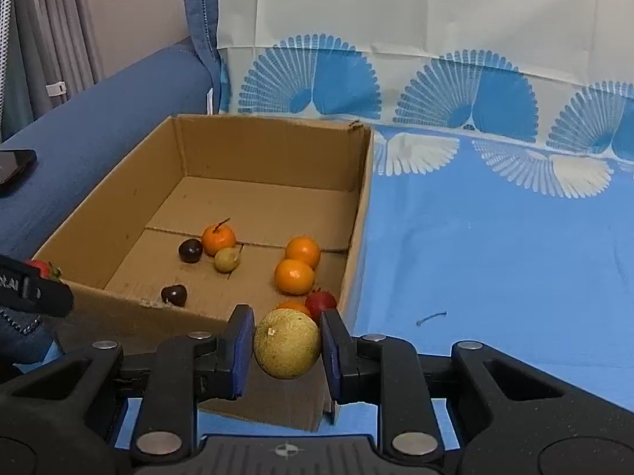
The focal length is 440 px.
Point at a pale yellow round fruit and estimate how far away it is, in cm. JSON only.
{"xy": [287, 344], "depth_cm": 12.3}
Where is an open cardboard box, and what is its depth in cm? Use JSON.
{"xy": [153, 181], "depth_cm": 56.6}
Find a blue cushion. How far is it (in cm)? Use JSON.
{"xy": [107, 105], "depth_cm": 61.0}
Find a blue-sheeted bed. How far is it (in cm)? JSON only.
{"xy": [554, 279], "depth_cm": 46.4}
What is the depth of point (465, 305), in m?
0.453
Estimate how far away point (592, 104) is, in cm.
64.8
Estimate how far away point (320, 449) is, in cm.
5.7
